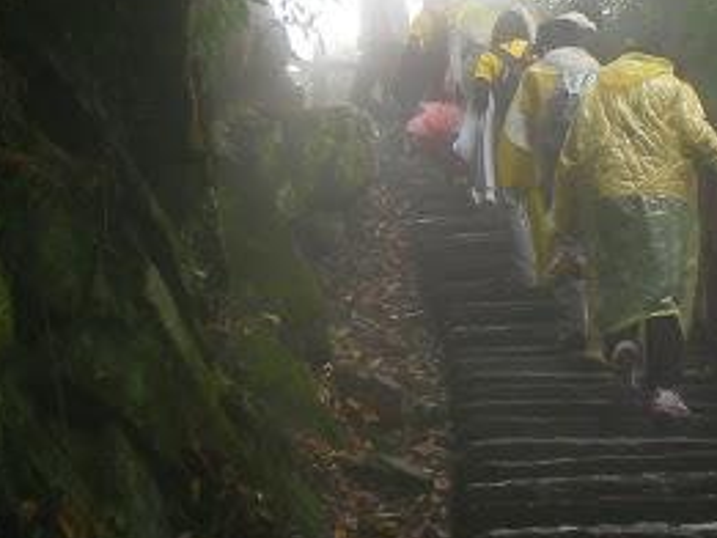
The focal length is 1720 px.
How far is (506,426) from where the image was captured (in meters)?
8.50

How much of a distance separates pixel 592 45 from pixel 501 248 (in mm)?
2724

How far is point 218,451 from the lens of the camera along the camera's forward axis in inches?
228

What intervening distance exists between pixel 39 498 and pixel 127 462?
1.81 ft

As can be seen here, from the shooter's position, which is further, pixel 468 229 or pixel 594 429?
pixel 468 229

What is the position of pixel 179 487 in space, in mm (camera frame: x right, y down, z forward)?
(-556, 686, 5556)

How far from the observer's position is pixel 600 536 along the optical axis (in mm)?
6990

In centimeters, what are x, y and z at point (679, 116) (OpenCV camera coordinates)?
(160, -76, 846)

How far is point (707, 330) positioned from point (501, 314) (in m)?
1.45

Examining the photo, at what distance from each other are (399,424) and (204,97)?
6.94ft

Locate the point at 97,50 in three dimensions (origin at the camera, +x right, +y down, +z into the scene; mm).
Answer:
(-931, -787, 6288)

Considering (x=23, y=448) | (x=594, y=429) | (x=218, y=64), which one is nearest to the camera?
(x=23, y=448)

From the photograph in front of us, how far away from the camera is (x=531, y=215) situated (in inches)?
388

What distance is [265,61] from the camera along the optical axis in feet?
41.9

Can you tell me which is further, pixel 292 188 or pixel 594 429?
pixel 292 188

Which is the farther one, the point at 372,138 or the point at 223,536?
the point at 372,138

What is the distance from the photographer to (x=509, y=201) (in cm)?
1158

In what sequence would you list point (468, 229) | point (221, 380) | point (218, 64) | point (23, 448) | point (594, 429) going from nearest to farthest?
point (23, 448) → point (221, 380) → point (594, 429) → point (218, 64) → point (468, 229)

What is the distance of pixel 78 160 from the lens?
18.6 ft

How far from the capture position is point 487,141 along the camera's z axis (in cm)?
1257

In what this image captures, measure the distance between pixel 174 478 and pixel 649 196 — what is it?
3571 mm

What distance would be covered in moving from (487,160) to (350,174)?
1024 millimetres

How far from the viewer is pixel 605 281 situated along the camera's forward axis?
27.8 feet
